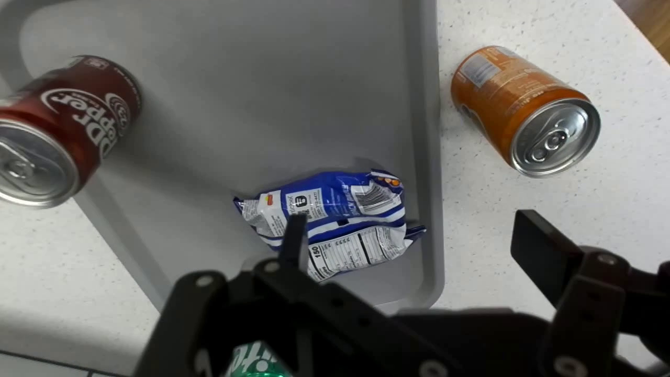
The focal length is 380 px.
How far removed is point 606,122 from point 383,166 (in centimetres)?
19.7

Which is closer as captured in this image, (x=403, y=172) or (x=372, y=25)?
(x=372, y=25)

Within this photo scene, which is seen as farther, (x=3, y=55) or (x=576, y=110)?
(x=3, y=55)

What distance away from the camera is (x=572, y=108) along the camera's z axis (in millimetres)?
217

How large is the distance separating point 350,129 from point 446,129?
3.24 inches

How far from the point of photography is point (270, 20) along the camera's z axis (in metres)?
0.26

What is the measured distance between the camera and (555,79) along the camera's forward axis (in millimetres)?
229

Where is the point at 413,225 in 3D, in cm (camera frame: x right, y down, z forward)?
(7.4, 3.7, 37.7)

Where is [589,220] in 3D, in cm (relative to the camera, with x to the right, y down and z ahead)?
(26.4, 3.3, 40.2)

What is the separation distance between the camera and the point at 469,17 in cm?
27.4

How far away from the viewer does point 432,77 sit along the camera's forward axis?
0.29 metres

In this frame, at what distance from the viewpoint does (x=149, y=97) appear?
283 millimetres

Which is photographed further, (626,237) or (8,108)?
(626,237)

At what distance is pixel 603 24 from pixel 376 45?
0.566 ft

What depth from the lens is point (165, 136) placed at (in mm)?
301

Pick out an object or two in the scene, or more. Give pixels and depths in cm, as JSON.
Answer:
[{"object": "blue snack packet", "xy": [346, 209], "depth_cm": 31.5}]

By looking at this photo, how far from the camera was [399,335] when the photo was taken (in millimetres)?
79

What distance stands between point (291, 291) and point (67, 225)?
13.16 inches
